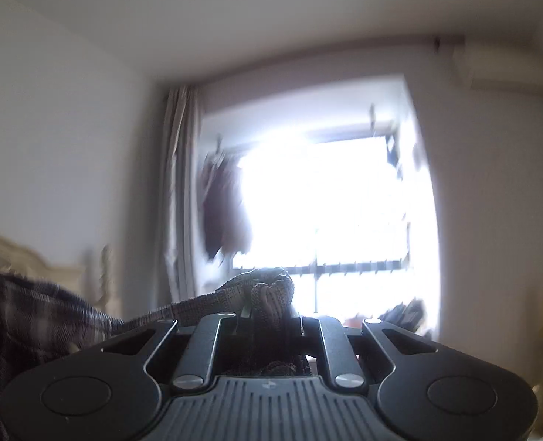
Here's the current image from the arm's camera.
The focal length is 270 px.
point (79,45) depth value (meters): 1.11
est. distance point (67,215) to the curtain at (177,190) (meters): 0.70
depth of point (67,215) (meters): 1.10
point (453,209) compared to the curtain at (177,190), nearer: point (453,209)
